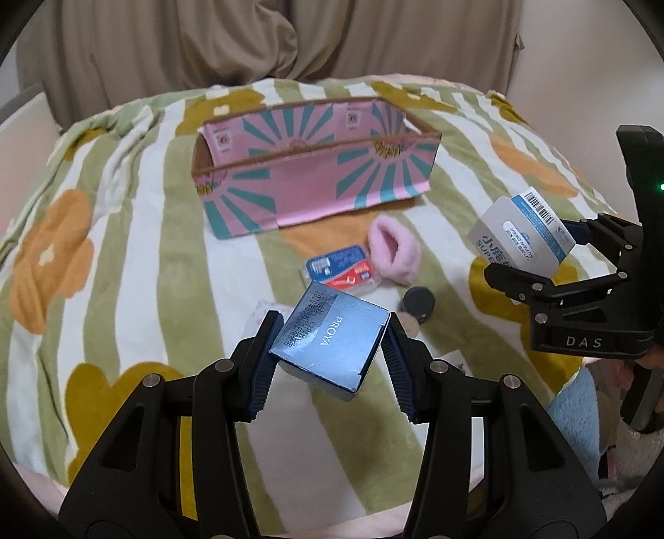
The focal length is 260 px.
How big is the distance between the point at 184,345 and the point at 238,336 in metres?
0.064

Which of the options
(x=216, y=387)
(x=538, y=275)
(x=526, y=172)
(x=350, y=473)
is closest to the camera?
(x=216, y=387)

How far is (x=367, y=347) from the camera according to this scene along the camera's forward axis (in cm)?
8.9

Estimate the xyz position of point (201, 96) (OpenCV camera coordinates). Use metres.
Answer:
(-0.391, -0.470, 0.586)

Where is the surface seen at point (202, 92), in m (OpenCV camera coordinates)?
(-0.400, -0.496, 0.599)

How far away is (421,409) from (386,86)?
0.857m

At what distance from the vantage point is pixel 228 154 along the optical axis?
14.77 inches

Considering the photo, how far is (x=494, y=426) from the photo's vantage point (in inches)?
2.05

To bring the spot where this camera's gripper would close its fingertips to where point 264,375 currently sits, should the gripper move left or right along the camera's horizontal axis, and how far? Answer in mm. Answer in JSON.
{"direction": "left", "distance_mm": 24}

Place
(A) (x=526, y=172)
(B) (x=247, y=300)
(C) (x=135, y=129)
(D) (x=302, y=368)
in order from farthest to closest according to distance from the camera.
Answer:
(C) (x=135, y=129) → (A) (x=526, y=172) → (B) (x=247, y=300) → (D) (x=302, y=368)

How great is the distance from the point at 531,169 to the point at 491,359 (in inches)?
18.05

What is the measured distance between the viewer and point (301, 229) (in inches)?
12.43

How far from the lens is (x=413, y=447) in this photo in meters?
0.169

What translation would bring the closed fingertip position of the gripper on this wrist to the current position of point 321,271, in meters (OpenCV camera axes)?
(-0.011, -0.016, 0.137)

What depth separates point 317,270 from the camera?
26.8cm

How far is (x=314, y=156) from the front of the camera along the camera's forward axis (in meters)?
0.261

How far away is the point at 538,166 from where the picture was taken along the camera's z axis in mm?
418

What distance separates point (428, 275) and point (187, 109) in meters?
0.738

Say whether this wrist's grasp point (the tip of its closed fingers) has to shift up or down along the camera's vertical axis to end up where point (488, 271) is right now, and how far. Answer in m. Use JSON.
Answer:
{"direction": "up", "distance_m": 0.022}

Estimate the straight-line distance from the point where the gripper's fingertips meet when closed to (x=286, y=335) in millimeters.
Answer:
43

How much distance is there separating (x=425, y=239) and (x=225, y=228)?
0.260 meters

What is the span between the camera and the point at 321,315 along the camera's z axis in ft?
0.316

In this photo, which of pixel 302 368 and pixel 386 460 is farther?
pixel 386 460

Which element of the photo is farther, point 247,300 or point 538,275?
point 247,300

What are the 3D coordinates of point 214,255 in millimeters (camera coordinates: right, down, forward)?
(-142, 2, 287)

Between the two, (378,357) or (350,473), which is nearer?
(350,473)

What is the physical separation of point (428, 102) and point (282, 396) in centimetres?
79.4
